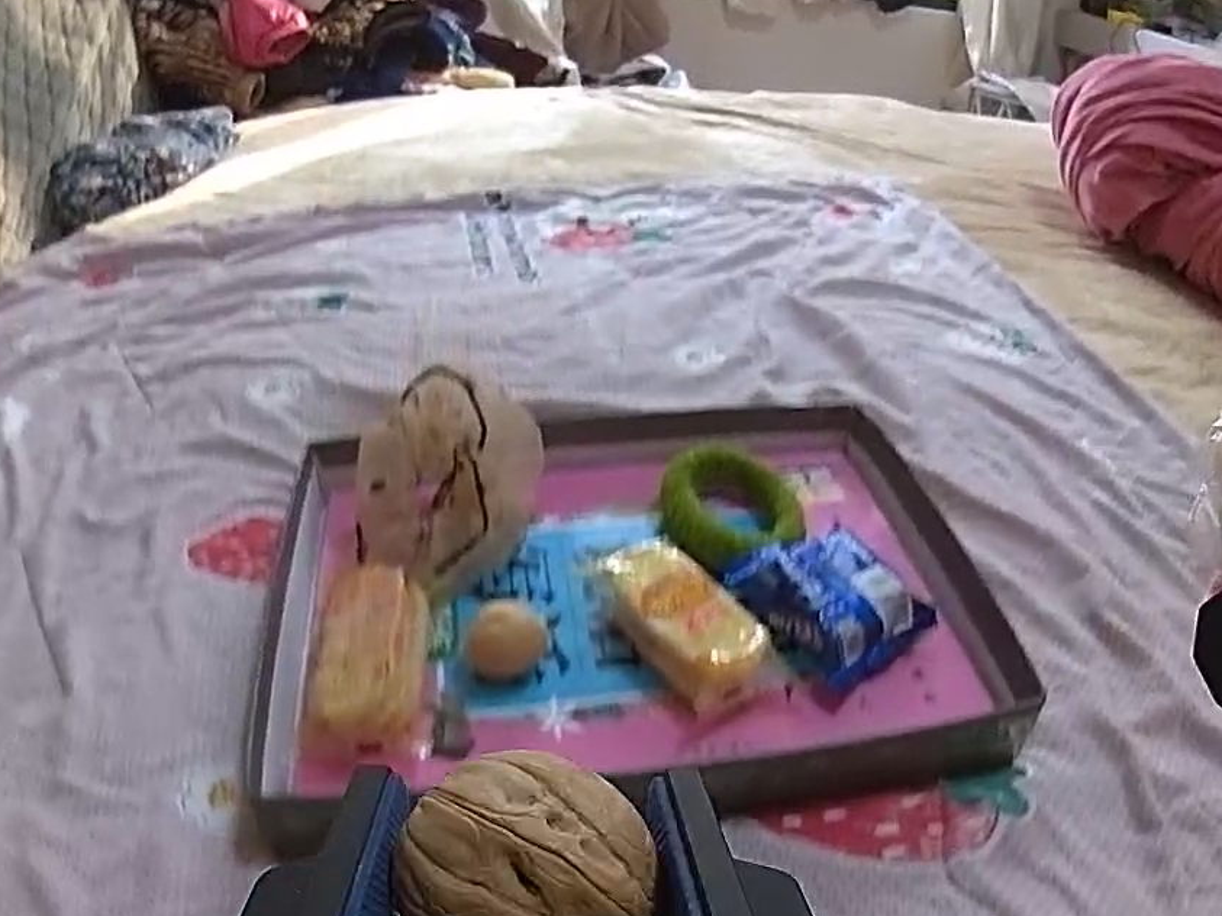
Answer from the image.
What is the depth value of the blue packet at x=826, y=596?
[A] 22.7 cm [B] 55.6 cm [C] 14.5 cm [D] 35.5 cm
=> D
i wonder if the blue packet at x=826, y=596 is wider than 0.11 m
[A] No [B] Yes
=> A
